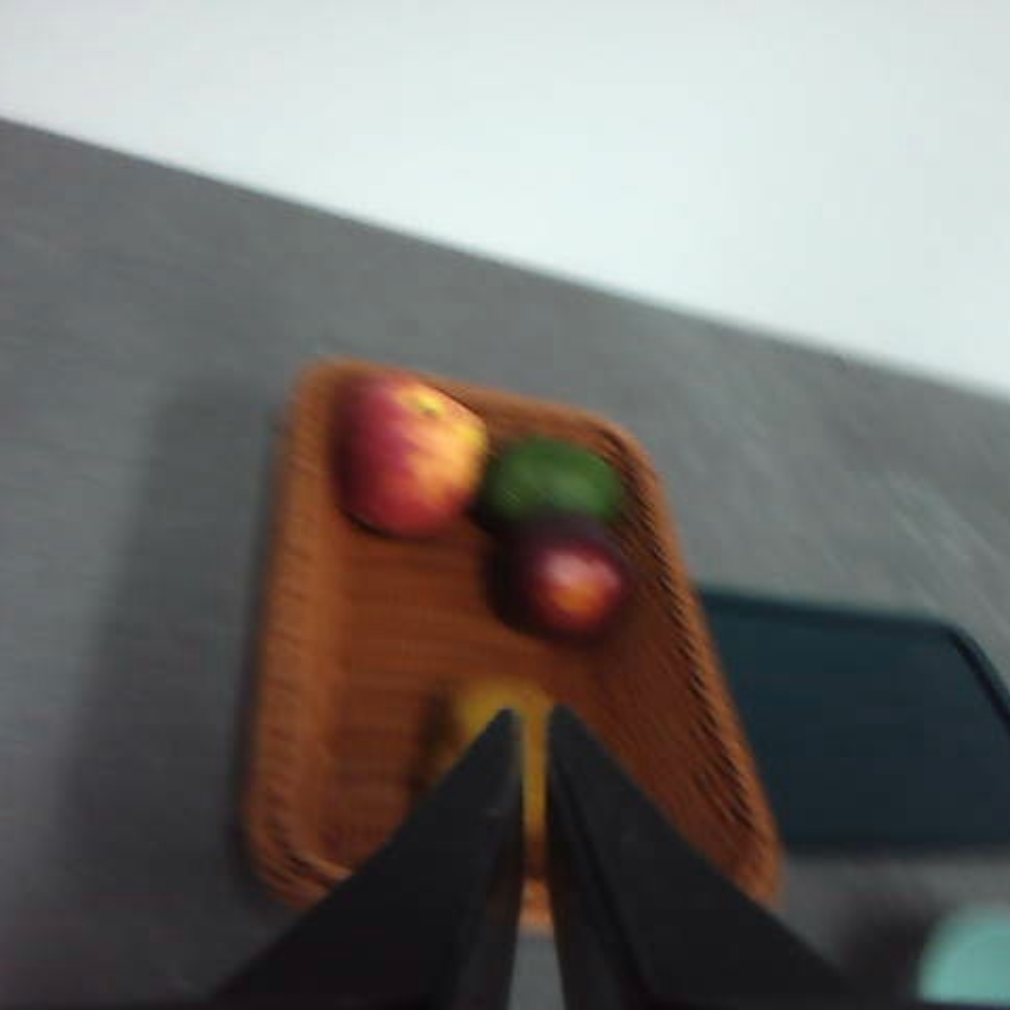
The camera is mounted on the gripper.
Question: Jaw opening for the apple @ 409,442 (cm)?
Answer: Approximately 7.1 cm.

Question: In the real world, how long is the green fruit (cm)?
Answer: Approximately 7.0 cm.

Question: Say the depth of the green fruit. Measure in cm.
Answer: Approximately 48.5 cm.

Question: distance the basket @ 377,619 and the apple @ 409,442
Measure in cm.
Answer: Approximately 8.3 cm.

